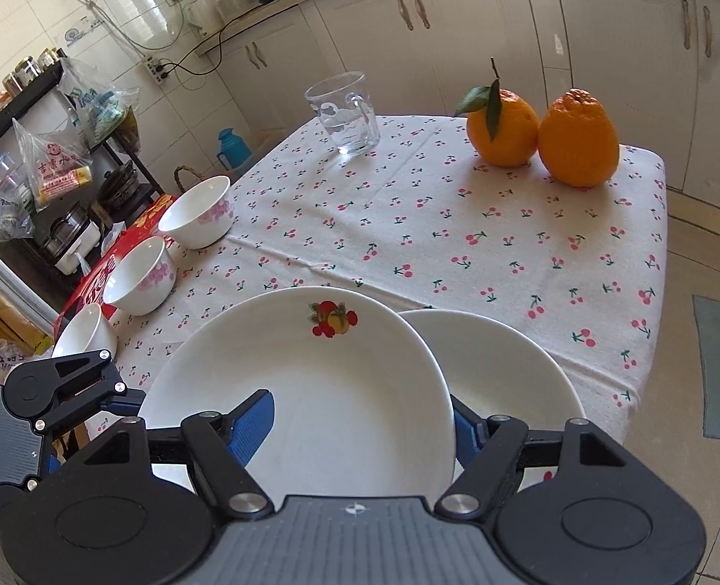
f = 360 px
Tell me how far into the scene point <109, 132> sits, measured from the camera. Answer in a sentence. I'd say 39.6 in.
Checking: how far is the fruit-print plate seen at <319, 371> from point <477, 178>? Tell me briefly. Around 10.7 in, point to point.
How far into the scene is the fruit-print plate seen at <319, 371>, counting from the camera? Tell me briefly. Maybe 6.6 in.
Depth reading at point <423, 210>? Tell me briefly. Depth: 13.3 in.
Camera-wise, point <70, 150> or point <477, 178>, which is closer? Answer in a sentence. That's point <477, 178>.
What's the camera's distance to point <347, 206>? Tell me briefly. Somewhere near 15.0 in.
Checking: how far is point <268, 186> from my camera right now? Tell me briefly. 19.1 in from the camera.
how far away is point <423, 87> from the camera in this shot
Tell me briefly. 43.7 in or so.
